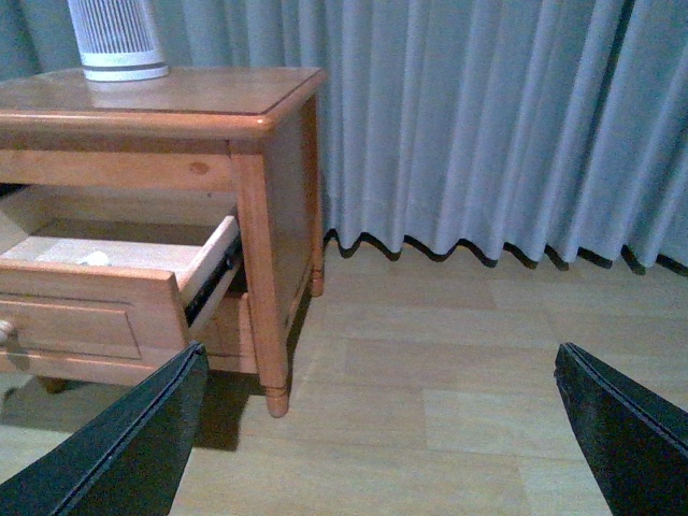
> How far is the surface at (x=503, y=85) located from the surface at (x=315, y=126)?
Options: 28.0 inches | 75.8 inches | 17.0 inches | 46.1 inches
17.0 inches
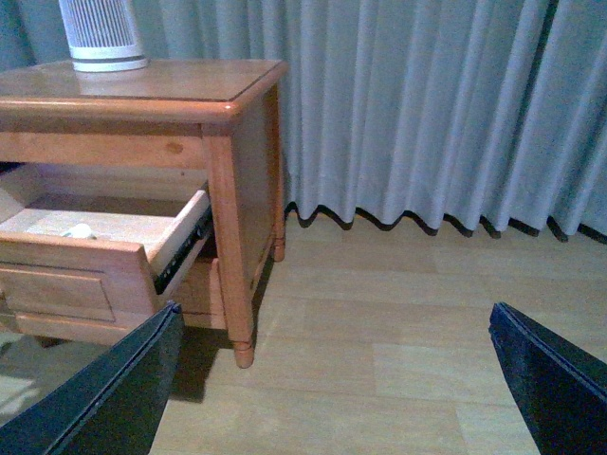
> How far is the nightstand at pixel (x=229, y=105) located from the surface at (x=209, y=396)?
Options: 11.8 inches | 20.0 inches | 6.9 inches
20.0 inches
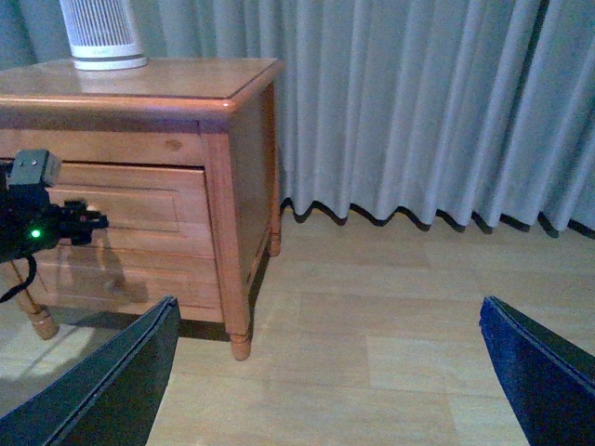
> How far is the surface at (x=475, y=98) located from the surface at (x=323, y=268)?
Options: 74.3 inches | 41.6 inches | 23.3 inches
23.3 inches
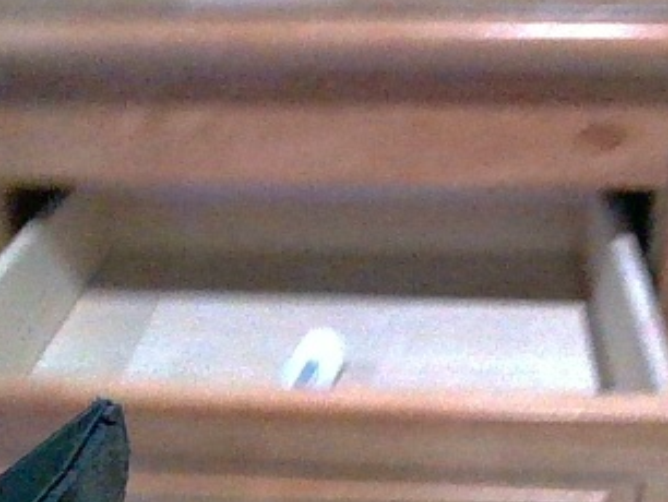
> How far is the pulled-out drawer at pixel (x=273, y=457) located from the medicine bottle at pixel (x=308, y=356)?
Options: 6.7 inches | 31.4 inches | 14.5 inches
6.7 inches
